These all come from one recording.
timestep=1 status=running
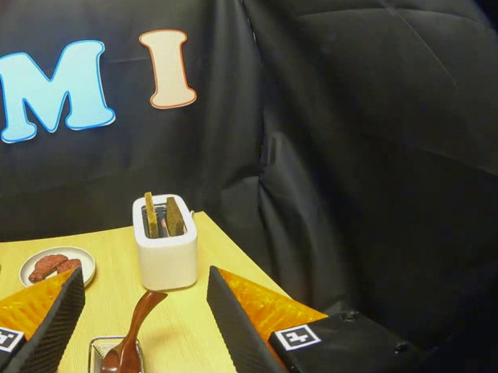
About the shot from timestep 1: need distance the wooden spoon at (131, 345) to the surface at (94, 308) Close to 21.7 centimetres.
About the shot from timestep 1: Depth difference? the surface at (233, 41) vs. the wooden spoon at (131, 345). About 56.2 centimetres.
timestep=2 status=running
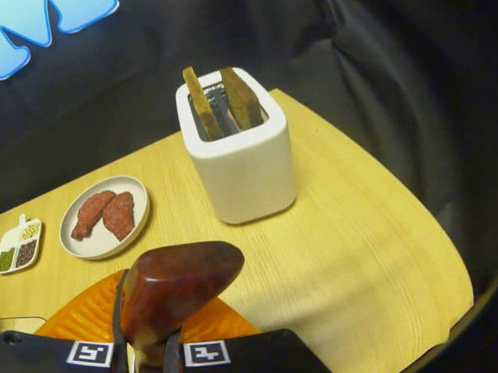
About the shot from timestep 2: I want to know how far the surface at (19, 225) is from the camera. Close to 43.8 centimetres.
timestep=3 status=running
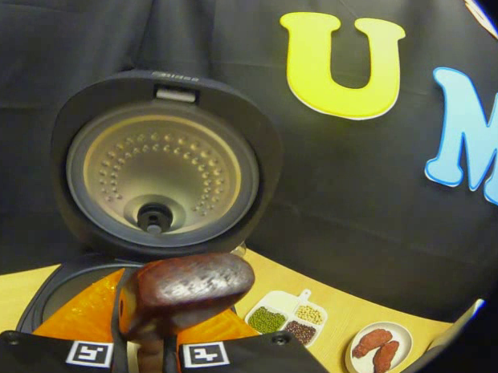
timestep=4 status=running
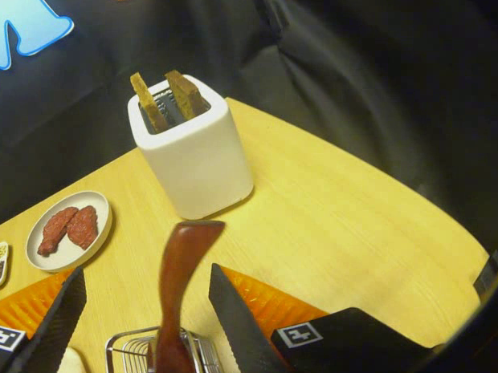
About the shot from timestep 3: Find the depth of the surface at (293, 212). Around 81.6 centimetres.
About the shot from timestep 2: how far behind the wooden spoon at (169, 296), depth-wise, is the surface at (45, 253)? Approximately 32.2 centimetres.
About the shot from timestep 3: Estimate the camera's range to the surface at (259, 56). About 77.9 centimetres.
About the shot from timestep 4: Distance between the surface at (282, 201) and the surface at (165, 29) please It comes to 54.2 centimetres.
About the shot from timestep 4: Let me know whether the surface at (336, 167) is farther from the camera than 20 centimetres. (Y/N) Y.
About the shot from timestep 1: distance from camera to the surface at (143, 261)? 45.4 centimetres, roughly.
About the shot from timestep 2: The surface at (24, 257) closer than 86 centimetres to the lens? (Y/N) Y.
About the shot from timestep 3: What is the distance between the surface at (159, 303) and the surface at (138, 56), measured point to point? Estimated: 110.0 centimetres.
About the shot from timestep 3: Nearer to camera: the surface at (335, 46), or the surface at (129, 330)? I'd say the surface at (129, 330).
